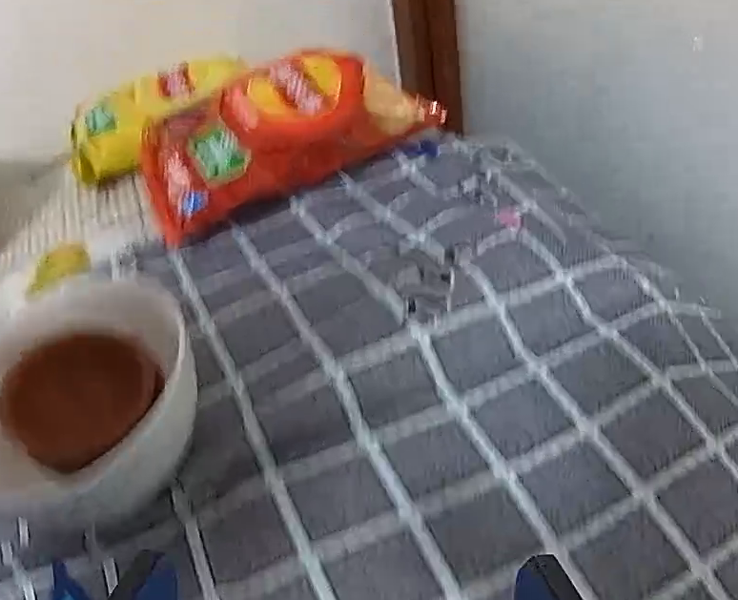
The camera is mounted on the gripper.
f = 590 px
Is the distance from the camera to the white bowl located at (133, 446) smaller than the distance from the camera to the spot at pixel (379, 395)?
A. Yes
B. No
A.
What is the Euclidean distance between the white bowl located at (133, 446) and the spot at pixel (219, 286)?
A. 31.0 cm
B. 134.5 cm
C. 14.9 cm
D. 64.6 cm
C.
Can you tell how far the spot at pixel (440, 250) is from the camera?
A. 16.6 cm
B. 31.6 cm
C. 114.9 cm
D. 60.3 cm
B.
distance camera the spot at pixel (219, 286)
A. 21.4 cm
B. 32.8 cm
B.
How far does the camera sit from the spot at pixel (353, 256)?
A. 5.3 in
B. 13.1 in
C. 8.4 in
B.
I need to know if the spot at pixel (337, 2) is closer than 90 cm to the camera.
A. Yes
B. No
A.
